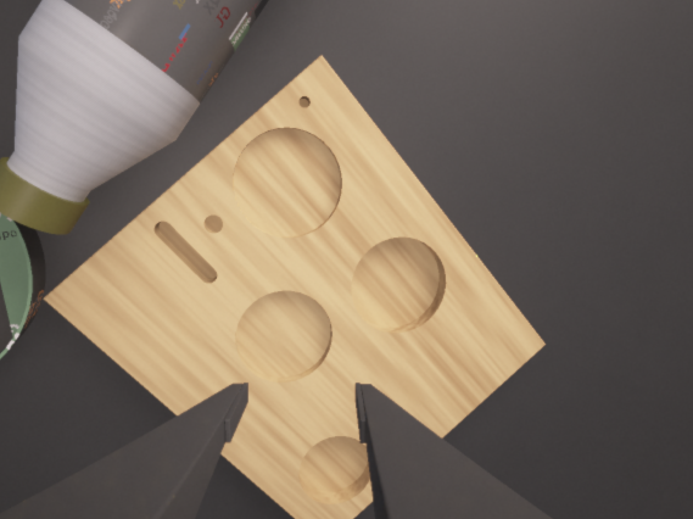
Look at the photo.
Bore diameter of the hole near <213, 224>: 0.8 centimetres
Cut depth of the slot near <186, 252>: 0.9 centimetres
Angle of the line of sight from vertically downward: 17 deg
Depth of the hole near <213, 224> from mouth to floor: 0.5 centimetres
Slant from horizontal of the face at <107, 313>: 0 deg
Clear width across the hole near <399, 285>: 4.7 centimetres
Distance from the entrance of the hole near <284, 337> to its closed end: 0.5 centimetres
